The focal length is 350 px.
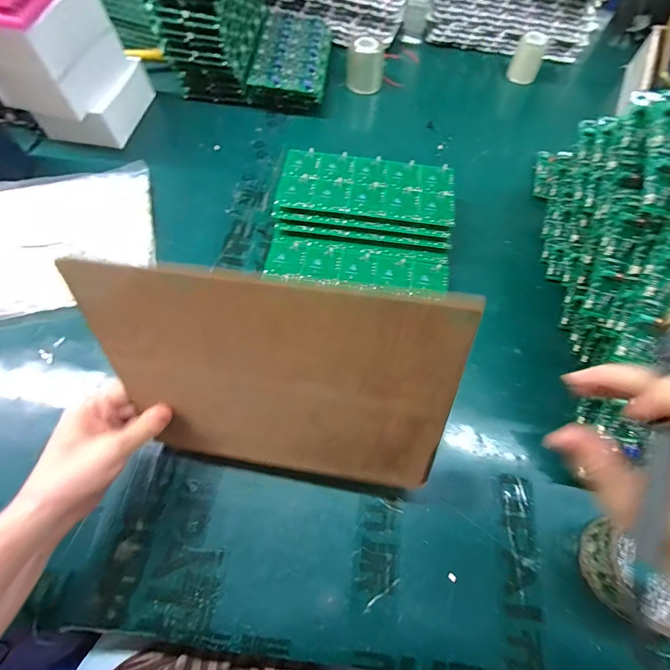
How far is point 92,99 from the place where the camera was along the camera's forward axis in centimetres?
52.7

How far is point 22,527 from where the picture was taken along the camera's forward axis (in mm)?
243

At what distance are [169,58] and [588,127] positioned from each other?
1.960 feet

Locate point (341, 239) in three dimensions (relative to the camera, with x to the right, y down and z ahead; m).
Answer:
(0.012, -0.122, 0.457)

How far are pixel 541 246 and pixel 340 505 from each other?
424 millimetres

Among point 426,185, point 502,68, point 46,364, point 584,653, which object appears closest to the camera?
point 584,653

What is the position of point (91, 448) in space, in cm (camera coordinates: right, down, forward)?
(-17.9, 8.5, 26.9)

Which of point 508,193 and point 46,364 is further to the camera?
point 508,193

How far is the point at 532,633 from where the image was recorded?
279 mm

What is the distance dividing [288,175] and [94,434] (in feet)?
1.187

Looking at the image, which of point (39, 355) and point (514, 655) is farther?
point (39, 355)

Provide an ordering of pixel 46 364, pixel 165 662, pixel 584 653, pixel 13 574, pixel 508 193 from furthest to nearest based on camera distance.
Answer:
pixel 508 193, pixel 46 364, pixel 165 662, pixel 584 653, pixel 13 574

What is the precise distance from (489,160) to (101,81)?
58.2 centimetres

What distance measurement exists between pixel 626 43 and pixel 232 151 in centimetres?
86.0

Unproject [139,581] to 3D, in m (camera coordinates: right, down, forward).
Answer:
(-0.166, 0.214, 0.303)

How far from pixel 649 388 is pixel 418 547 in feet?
0.808

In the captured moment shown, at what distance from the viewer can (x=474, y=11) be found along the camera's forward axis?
65.3cm

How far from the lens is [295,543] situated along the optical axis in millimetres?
318

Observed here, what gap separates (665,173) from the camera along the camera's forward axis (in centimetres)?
27.5

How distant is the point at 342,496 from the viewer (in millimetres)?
338

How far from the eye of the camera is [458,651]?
277mm

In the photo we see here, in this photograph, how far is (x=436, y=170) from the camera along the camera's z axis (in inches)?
18.65

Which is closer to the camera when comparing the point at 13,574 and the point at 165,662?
the point at 13,574
